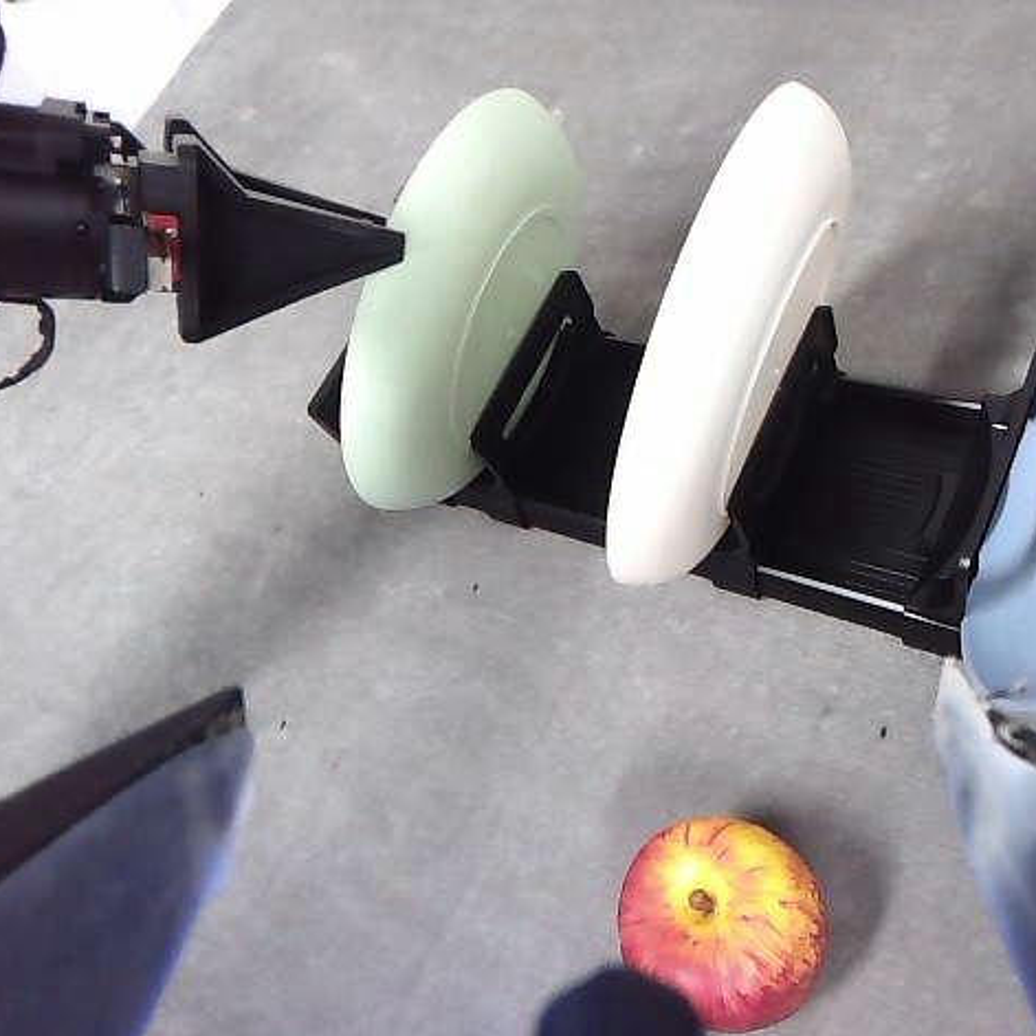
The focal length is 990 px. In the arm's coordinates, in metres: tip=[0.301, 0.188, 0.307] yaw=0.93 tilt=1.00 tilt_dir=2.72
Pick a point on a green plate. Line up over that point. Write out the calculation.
Green plate: pixel (487, 207)
Going straight down, the gripper lands at: (851, 1018)
Offset right in the picture ≈ -0.087 m
Offset up in the picture ≈ 0.269 m
Picture right, in the arm's axes = (cos(yaw), sin(yaw)) = (cos(0.93), sin(0.93)) = (0.598, 0.802)
Picture up, in the arm's axes = (-sin(yaw), cos(yaw)) = (-0.802, 0.598)
Move = offset right × picture right + offset up × picture up = -0.087 × (0.598, 0.802) + 0.269 × (-0.802, 0.598) = (-0.268, 0.091) m
New position = tip + move = (0.301, 0.188) + (-0.268, 0.091) = (0.033, 0.279) m
Length of the move = √((-0.268)² + 0.091²) = 0.283 m
Lined up to begin with (within 0.02 m)? 0.283 ≥ 0.02, so no
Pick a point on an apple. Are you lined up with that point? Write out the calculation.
Apple: pixel (722, 913)
Going straight down, the gripper lands at: (851, 1018)
Offset right in the picture ≈ -0.034 m
Offset up in the picture ≈ 0.026 m
Picture right, in the arm's axes = (cos(yaw), sin(yaw)) = (cos(0.93), sin(0.93)) = (0.598, 0.802)
Picture up, in the arm's axes = (-sin(yaw), cos(yaw)) = (-0.802, 0.598)
Move = offset right × picture right + offset up × picture up = -0.034 × (0.598, 0.802) + 0.026 × (-0.802, 0.598) = (-0.041, -0.012) m
New position = tip + move = (0.301, 0.188) + (-0.041, -0.012) = (0.260, 0.176) m
Length of the move = √((-0.041)² + (-0.012)²) = 0.043 m
Lined up (within 0.02 m)? 0.043 ≥ 0.02, so no
